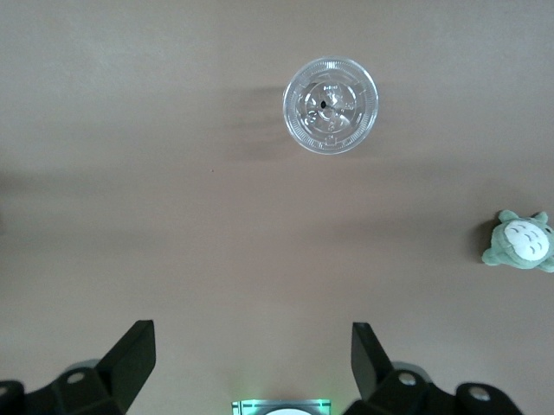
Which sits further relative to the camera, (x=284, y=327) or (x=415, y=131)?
(x=284, y=327)

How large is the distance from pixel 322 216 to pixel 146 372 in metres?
0.421

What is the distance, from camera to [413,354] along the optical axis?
62.9 centimetres

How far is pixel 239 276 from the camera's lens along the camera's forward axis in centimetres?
57.3

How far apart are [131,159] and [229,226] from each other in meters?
0.181

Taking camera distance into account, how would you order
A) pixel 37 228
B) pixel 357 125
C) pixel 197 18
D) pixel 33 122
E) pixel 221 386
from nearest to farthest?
pixel 357 125 < pixel 197 18 < pixel 33 122 < pixel 37 228 < pixel 221 386

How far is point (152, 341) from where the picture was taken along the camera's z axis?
0.149 metres

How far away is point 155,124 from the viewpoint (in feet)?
1.605

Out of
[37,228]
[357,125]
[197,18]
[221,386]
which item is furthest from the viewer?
[221,386]

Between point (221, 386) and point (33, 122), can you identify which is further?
point (221, 386)

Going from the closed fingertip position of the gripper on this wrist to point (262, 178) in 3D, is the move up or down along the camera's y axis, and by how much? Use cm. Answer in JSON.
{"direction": "up", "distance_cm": 10.6}

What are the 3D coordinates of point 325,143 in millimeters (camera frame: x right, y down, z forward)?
(50, -70, 358)

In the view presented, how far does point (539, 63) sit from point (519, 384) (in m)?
0.591

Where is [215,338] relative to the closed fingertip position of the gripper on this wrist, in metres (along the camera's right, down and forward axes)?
(-0.107, 0.179, 0.451)

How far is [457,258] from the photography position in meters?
0.565

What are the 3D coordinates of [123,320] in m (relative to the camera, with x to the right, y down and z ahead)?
(-0.281, 0.201, 0.600)

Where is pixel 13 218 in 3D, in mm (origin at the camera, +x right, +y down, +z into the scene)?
(-428, 15, 535)

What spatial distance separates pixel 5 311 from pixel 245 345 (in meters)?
0.432

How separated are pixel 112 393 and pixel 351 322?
21.46 inches

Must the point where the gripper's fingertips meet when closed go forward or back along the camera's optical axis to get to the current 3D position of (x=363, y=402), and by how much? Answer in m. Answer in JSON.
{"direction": "back", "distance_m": 0.075}

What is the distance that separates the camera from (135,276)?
1.874 feet

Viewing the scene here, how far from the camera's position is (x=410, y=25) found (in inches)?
17.67

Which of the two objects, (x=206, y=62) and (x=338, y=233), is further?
(x=338, y=233)

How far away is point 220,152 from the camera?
0.503 m

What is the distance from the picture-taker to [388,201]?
0.531 metres

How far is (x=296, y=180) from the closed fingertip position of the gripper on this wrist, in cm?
37.1

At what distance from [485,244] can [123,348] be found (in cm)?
59.1
